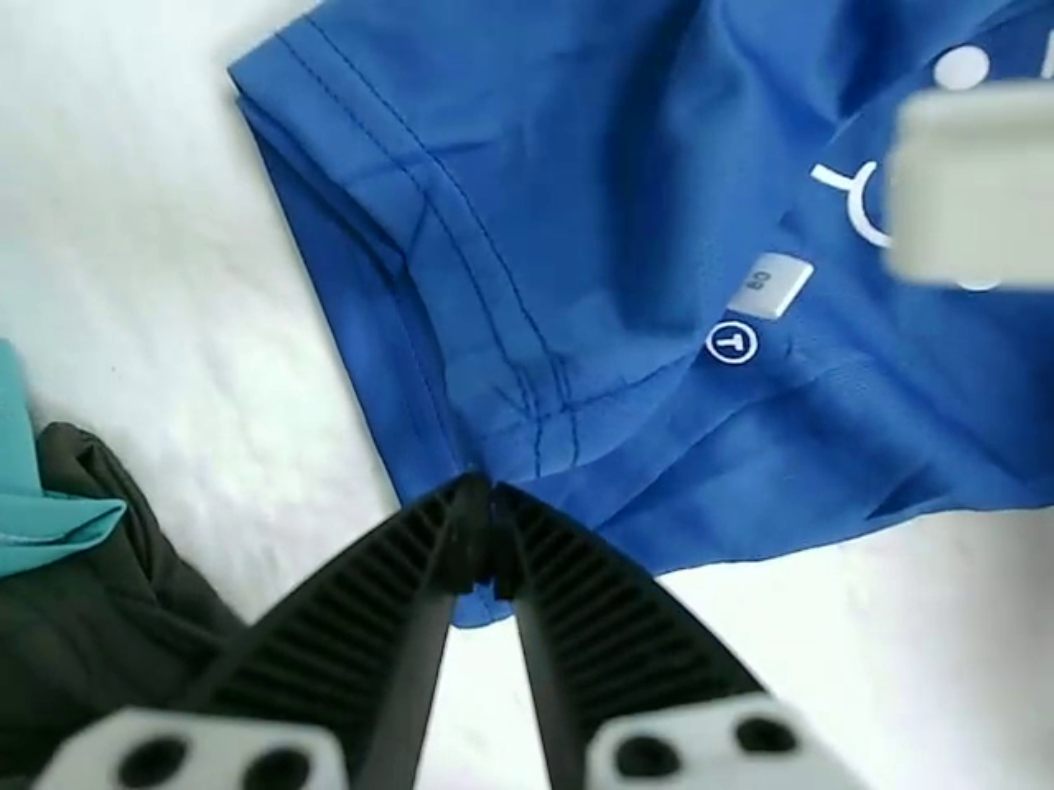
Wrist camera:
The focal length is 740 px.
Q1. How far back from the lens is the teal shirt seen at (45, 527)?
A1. It's roughly 183 mm from the lens.

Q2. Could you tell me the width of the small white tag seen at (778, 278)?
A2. About 13 mm, judging by the image.

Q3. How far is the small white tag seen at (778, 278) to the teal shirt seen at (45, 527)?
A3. The distance is about 193 mm.

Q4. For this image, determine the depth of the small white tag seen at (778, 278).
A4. Depth: 190 mm.

